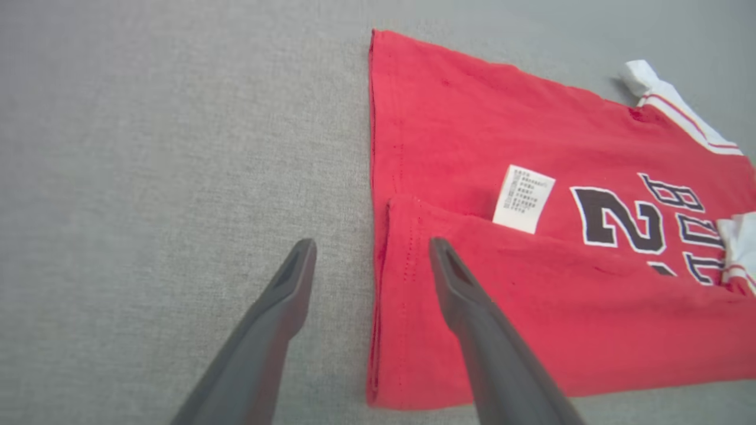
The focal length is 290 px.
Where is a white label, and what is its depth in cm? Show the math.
Location: (522, 198)
Edges: (513, 227), (532, 170)
Size in the image = sqrt((532 - 513)^2 + (227 - 170)^2) = 60 px
True size ≈ 3.2 cm
Distance = focal length * true size / size in the image = 290 * 3.2 / 60 = 15.5 cm
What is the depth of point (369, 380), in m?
0.129
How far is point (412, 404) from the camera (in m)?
0.128
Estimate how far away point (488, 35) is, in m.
0.280
